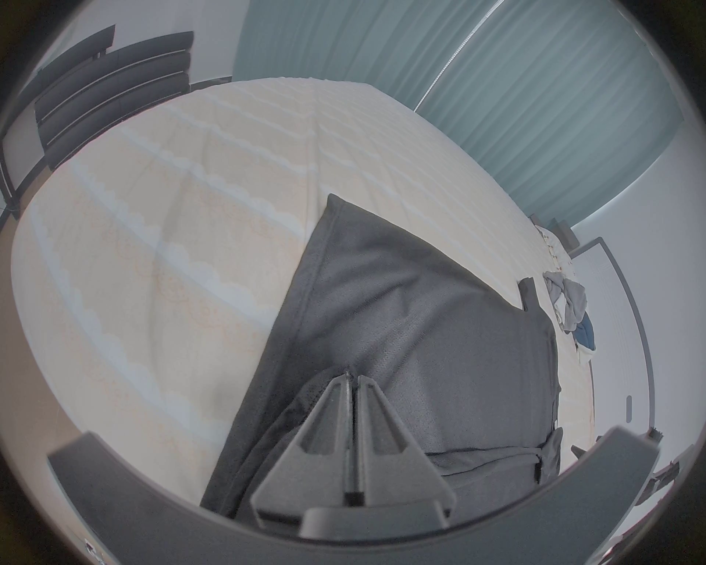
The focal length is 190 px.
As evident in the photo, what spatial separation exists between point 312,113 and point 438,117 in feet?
4.23

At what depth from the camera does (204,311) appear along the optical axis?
0.10 metres

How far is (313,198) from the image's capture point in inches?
7.02

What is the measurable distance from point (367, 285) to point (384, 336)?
0.04 m

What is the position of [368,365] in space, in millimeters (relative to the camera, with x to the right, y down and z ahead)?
(12, 58, 127)

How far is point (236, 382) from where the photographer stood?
0.306 ft

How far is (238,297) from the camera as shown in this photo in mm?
114

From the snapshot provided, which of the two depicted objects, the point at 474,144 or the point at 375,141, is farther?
the point at 474,144

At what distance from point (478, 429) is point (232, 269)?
0.868ft

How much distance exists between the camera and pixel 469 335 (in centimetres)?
18.6

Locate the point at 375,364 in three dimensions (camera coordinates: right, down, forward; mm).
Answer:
(17, 58, 129)

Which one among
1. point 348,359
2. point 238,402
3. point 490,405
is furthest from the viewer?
point 490,405

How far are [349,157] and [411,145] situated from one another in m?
0.28

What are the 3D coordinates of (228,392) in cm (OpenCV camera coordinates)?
(-7.1, 6.3, 8.9)

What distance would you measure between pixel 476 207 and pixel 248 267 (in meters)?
0.52

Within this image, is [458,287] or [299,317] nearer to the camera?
[299,317]

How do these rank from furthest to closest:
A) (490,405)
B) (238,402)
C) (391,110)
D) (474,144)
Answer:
(474,144), (391,110), (490,405), (238,402)

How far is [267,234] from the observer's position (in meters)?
0.14

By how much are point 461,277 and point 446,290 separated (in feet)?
0.14

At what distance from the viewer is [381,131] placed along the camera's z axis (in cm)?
37.3

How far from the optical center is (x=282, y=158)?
19.3 centimetres

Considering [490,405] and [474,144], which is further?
[474,144]

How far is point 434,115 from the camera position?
3.251 feet
